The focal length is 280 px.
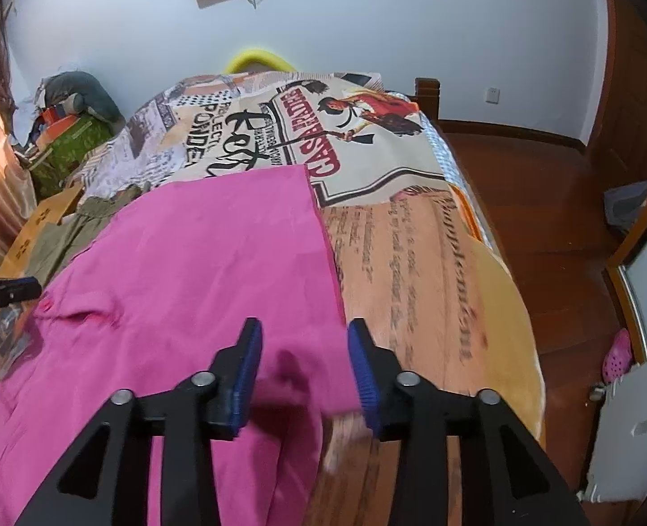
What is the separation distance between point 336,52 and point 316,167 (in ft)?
3.772

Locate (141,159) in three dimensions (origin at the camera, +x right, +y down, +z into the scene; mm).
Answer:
(-389, -225, 474)

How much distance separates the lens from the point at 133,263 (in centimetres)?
20.6

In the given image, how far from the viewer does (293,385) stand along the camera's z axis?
0.149m

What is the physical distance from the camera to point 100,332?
159 millimetres

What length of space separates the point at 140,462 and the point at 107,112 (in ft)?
5.984

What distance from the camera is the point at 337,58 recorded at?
1.060 m

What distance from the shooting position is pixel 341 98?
377 millimetres

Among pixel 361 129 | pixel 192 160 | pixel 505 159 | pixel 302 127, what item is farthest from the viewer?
pixel 505 159

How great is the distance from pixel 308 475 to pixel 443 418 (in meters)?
0.110

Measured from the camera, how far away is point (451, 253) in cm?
20.2

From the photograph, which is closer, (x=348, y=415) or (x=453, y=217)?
(x=348, y=415)

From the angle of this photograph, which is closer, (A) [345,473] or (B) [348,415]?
(A) [345,473]

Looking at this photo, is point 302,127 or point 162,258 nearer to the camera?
point 162,258

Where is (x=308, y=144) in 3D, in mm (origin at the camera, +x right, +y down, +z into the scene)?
(-17, -150, 329)

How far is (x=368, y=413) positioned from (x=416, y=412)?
18 millimetres

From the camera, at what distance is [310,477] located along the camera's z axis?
0.410 ft

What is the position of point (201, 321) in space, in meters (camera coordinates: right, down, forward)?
(-0.082, 0.040, 0.173)

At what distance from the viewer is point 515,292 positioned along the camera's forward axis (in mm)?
204

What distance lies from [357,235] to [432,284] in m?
0.071

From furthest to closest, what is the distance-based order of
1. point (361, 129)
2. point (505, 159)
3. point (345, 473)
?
point (505, 159) > point (361, 129) > point (345, 473)

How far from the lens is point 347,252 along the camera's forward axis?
21.2 cm

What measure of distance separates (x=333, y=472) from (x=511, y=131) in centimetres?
186.6
